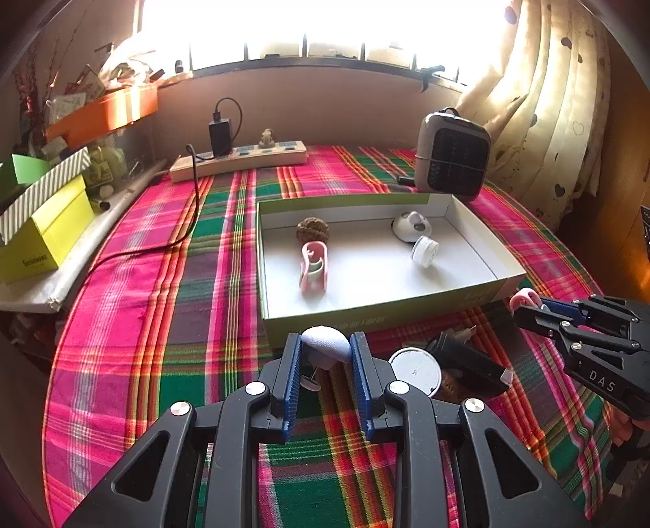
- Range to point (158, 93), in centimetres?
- Around 37.7 cm.
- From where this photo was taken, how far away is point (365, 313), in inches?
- Around 6.1 in.
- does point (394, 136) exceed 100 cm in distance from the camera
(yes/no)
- No.
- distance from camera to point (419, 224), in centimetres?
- Around 24.9 cm.
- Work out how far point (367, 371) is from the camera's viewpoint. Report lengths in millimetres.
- Around 85 mm.
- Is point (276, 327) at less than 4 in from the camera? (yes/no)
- No.
